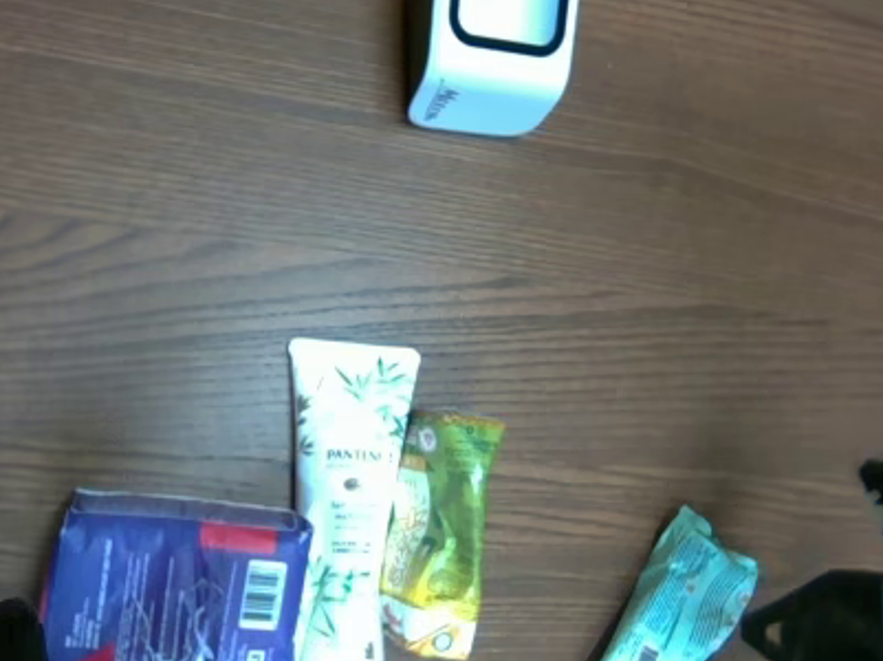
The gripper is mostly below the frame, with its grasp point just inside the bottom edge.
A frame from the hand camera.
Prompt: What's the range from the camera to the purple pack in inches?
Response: Its depth is about 13.2 inches.

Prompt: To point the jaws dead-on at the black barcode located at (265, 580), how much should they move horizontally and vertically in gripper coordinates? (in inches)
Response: You'd move 2.8 inches to the left and 6.6 inches down.

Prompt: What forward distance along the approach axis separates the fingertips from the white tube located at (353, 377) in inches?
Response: That'd be 11.9 inches.

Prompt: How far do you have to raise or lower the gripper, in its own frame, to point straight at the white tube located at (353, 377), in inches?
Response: For the arm to point straight at the white tube located at (353, 377), its up/down shift in the gripper's frame is 4.1 inches down.

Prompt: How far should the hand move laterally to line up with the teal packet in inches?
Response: 7.3 inches to the right, more or less.

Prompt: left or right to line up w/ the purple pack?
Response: Left, judging by the image.

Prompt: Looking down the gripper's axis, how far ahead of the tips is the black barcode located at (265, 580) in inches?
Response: I'd say 8.0 inches.

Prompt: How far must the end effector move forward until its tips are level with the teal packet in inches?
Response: 11.3 inches.

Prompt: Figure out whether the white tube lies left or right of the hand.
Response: It's left for the white tube.

